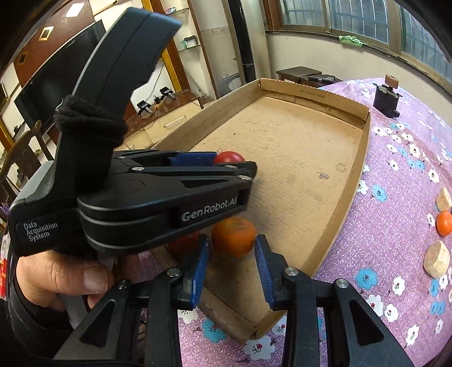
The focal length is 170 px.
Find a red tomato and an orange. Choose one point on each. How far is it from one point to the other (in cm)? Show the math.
Red tomato: pixel (226, 157), depth ≈ 16.4 cm
Orange: pixel (233, 235), depth ≈ 11.7 cm
Gap across the image ≈ 6.3 cm
Depth gap = 16.4 - 11.7 = 4.7 cm
Distance = √(gap across the image² + depth gap²) = √(6.3² + 4.7²) = 7.9 cm
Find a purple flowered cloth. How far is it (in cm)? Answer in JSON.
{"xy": [369, 258], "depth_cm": 11.5}
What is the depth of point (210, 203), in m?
0.073
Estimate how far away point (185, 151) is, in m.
0.227
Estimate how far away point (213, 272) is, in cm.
13.2
